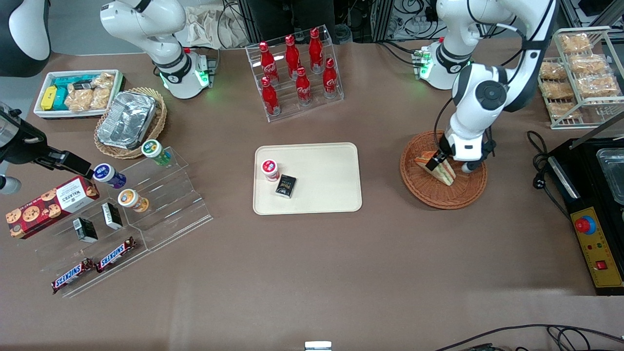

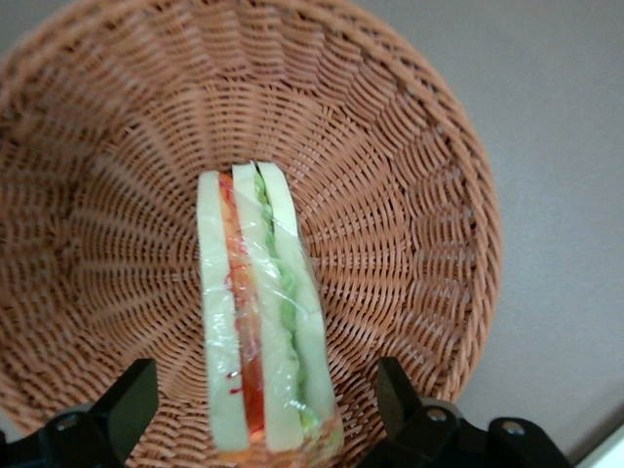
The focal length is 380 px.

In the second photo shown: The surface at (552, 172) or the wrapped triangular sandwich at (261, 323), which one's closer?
the wrapped triangular sandwich at (261, 323)
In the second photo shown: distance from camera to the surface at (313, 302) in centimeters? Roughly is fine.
16 cm
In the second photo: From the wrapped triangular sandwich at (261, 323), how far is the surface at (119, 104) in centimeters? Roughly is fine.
16 cm
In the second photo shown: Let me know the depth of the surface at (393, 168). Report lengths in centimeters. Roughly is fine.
23 cm
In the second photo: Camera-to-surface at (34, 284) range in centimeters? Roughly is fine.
22 cm
